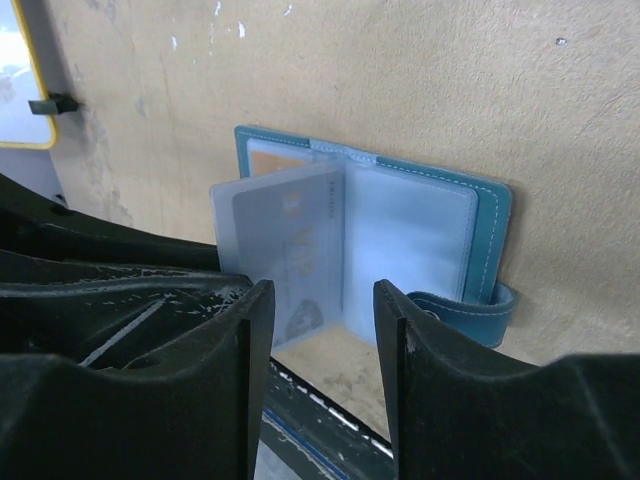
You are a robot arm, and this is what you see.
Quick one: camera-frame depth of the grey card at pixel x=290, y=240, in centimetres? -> Roughly 17.8 centimetres
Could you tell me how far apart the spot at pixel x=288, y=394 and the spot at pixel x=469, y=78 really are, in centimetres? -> Roughly 26.1 centimetres
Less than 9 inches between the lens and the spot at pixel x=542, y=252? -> Yes
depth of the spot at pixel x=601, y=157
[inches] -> Roughly 4.6 inches
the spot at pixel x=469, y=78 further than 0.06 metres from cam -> Yes
